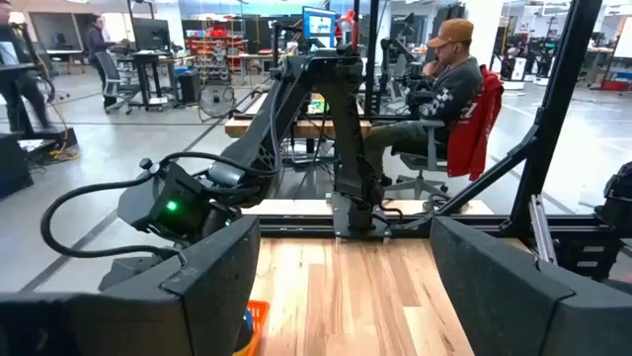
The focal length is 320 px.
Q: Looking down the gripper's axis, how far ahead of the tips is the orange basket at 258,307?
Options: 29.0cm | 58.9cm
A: 29.0cm
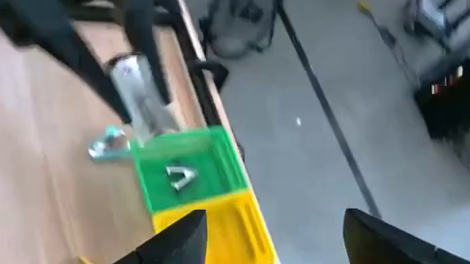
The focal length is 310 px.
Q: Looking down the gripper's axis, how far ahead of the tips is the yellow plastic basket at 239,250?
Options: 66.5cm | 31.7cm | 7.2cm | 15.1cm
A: 31.7cm
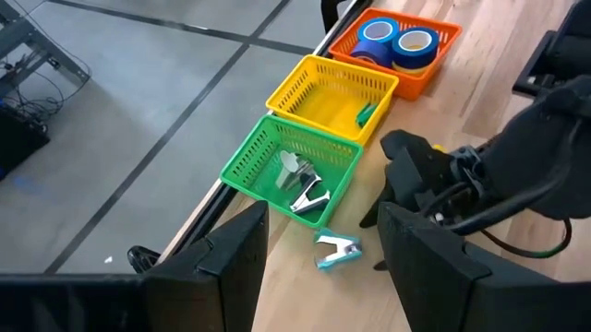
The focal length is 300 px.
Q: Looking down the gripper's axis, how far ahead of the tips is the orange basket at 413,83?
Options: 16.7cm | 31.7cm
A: 31.7cm
